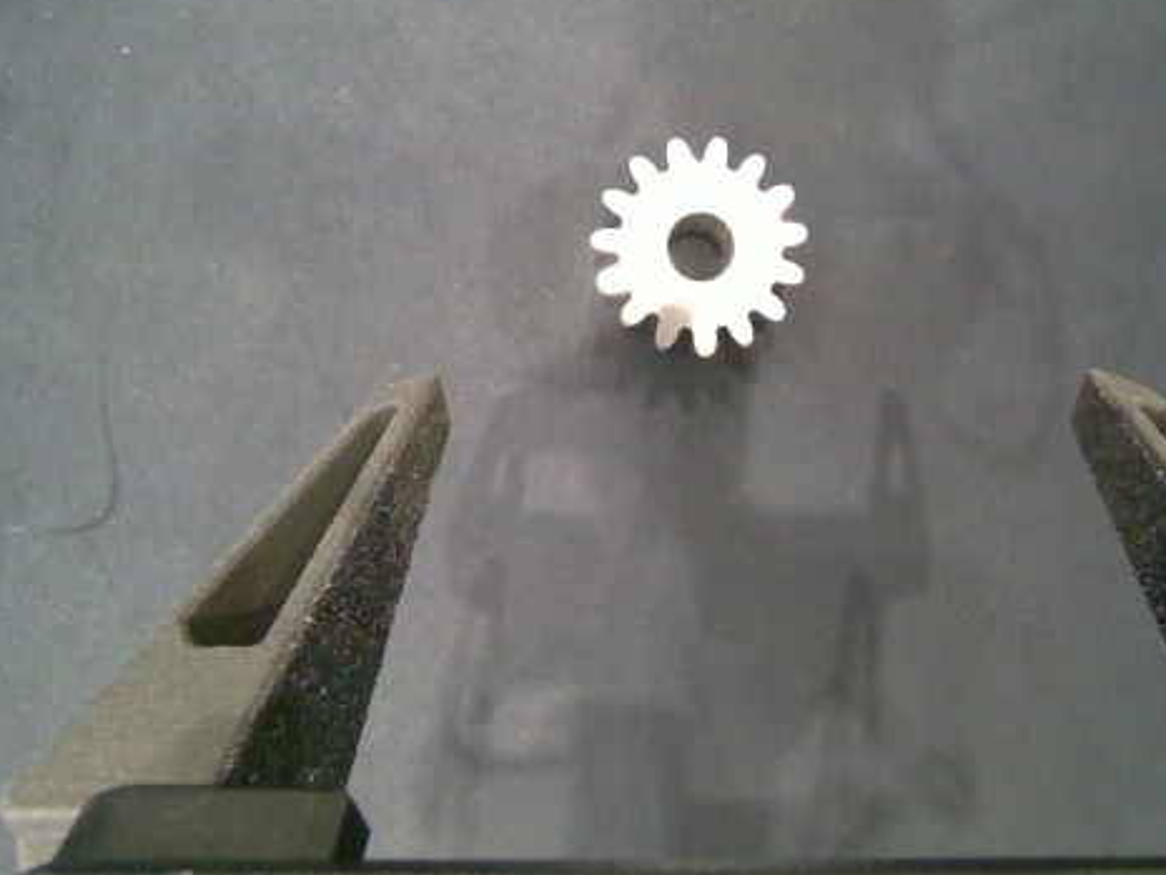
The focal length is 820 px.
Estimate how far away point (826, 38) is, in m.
0.216
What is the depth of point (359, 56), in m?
0.208
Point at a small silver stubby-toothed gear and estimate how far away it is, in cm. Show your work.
Location: (700, 199)
Edge pixels: (593, 233), (782, 254)
Size in the image = √((782 − 593)² + (254 − 233)²) = 190 px
True size ≈ 4.4 cm
Depth = focal length × true size ÷ size in the image = 820 × 4.4 ÷ 190 = 19.0 cm
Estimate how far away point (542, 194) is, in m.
0.214
